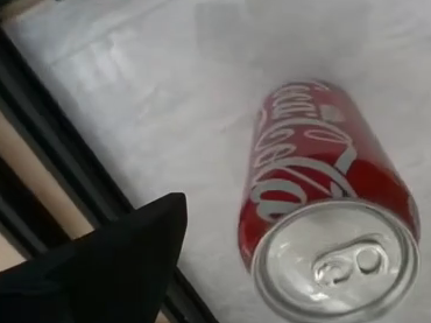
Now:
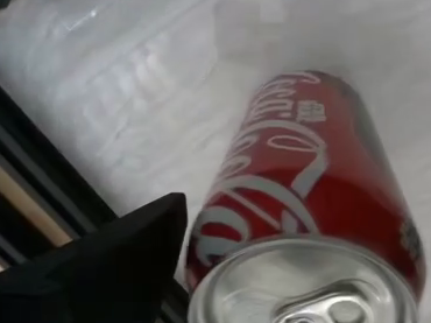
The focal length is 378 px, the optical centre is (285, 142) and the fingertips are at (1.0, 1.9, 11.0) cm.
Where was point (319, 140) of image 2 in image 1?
[346, 135]
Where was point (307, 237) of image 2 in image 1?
[350, 200]
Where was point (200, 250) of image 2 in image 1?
[262, 211]
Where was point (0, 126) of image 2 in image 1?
[31, 105]
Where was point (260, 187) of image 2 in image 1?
[310, 165]
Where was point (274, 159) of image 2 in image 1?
[316, 146]
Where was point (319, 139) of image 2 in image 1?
[345, 134]
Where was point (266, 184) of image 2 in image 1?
[315, 164]
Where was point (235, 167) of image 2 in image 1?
[282, 151]
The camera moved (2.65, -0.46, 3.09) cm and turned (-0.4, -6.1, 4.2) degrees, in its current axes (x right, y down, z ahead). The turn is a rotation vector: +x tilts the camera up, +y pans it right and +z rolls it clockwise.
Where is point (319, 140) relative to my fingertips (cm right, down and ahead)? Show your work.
In image 1: (346, 135)
Lens distortion: small
Without the rotation = (346, 135) rotated by (0.4, 6.1, -4.2) degrees = (387, 126)
Shift in x = 387 − 319 = 68 px
Pixels from centre = 387 − 285 = 102 px
Depth = (focal length × move right − pixels from centre × move ahead) / shift = (378 × 2.65 − 102 × 3.09) / 68 = (1001.7 − 315.18) / 68 = 686.52 / 68 = 10.1 cm
Right of the camera = (x − centre x) × depth / focal length = (319 − 285) × 10.1 / 378 = 0.9 cm
Down from the camera = (y − centre y) × depth / focal length = (140 − 142) × 10.1 / 378 = -0.1 cm
Offset = (right, down, depth) − fingertips = (0.9, -0.1, 10.1) − (1.0, 1.9, 11.0) = (-0.1, -2.0, -0.9) cm
Would closing now pinch that exact spot? no
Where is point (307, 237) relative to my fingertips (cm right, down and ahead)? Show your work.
In image 1: (350, 200)
Lens distortion: small
Without the rotation = (350, 200) rotated by (0.4, 6.1, -4.2) degrees = (396, 192)
Shift in x = 396 − 307 = 89 px
Pixels from centre = 396 − 285 = 111 px
Depth = (focal length × move right − pixels from centre × move ahead) / shift = (378 × 2.65 − 111 × 3.09) / 89 = (1001.7 − 342.99) / 89 = 658.71 / 89 = 7.4 cm
Right of the camera = (x − centre x) × depth / focal length = (307 − 285) × 7.4 / 378 = 0.4 cm
Down from the camera = (y − centre y) × depth / focal length = (237 − 142) × 7.4 / 378 = 1.9 cm
Offset = (right, down, depth) − fingertips = (0.4, 1.9, 7.4) − (1.0, 1.9, 11.0) = (-0.6, 0.0, -3.6) cm
Would closing now pinch that exact spot? maybe
